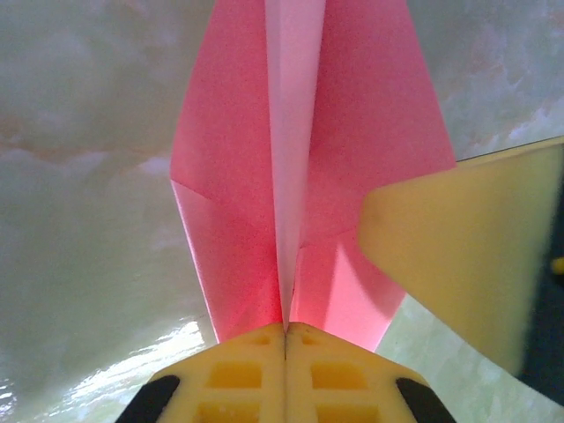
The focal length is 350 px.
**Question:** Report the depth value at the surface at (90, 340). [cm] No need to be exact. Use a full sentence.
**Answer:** From where the picture was taken, the surface at (90, 340) is about 10 cm away.

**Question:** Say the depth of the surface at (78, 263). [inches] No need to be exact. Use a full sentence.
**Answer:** The surface at (78, 263) lies at roughly 4 in from the camera.

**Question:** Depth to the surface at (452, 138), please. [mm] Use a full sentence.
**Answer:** In camera coordinates, the surface at (452, 138) has a depth of 156 mm.

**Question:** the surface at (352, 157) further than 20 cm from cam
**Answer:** Nope.

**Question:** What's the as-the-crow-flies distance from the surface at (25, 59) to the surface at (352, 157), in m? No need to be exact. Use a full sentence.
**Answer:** Going straight from the surface at (25, 59) to the surface at (352, 157) covers 0.09 m.

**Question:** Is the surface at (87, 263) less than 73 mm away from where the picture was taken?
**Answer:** Nope.

